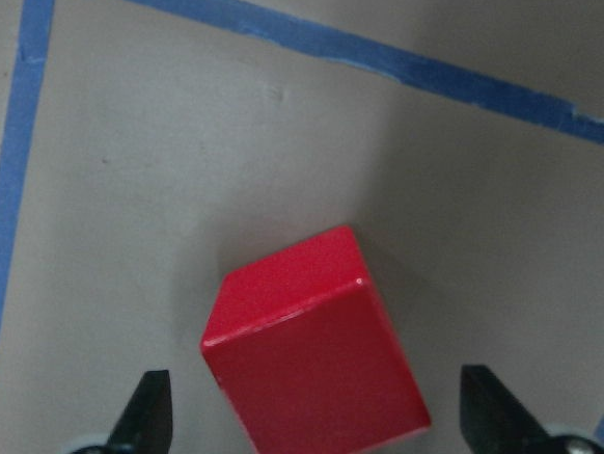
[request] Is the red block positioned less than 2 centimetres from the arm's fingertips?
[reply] nope
